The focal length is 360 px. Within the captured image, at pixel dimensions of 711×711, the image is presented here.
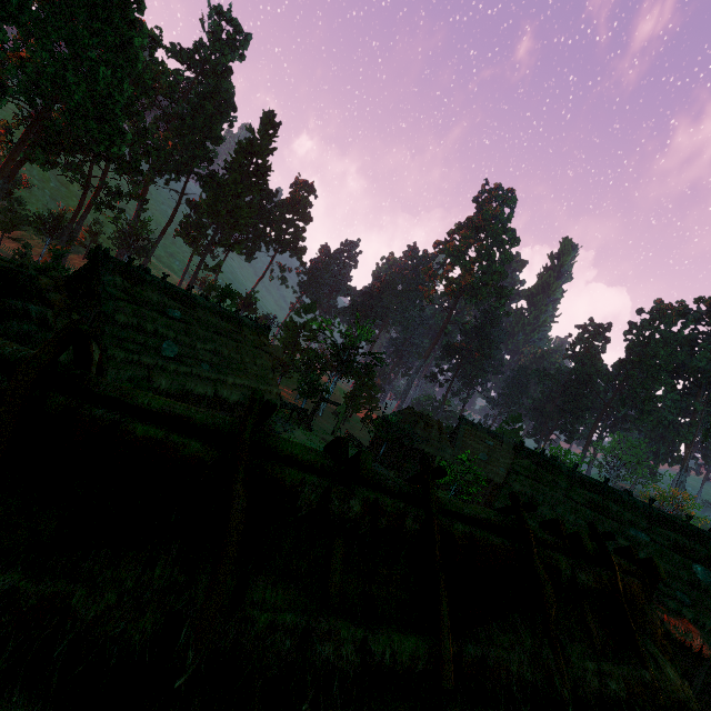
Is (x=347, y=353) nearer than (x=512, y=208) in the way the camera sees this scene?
Yes

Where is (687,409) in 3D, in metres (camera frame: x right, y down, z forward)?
(62.50, 10.15, 67.00)

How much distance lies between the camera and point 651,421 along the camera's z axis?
66750 millimetres

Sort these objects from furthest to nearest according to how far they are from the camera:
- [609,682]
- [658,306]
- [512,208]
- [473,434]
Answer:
[512,208]
[658,306]
[473,434]
[609,682]

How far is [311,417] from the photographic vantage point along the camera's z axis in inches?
1479

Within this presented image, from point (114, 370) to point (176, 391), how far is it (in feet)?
11.9

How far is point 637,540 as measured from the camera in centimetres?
1891

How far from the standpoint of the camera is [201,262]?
186ft

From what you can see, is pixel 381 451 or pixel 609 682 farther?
pixel 381 451

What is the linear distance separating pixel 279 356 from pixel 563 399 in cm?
5701

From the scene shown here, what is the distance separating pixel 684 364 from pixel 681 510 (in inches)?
1160

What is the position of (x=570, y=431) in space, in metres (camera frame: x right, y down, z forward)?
(41.19, 14.58, 68.12)

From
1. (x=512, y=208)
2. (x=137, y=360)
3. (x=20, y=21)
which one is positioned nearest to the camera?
(x=137, y=360)

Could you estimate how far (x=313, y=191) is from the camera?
222ft

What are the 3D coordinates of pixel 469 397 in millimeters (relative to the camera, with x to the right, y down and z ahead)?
(24564, 8987, 76688)

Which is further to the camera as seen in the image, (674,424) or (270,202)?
(674,424)

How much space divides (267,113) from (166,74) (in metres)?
15.3

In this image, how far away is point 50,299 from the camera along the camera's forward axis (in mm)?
10594

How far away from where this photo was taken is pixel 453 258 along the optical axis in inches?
3073

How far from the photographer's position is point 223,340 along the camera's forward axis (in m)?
22.3

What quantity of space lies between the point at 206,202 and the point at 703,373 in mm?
92633

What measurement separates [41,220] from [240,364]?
116 ft

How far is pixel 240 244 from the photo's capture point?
56500 millimetres
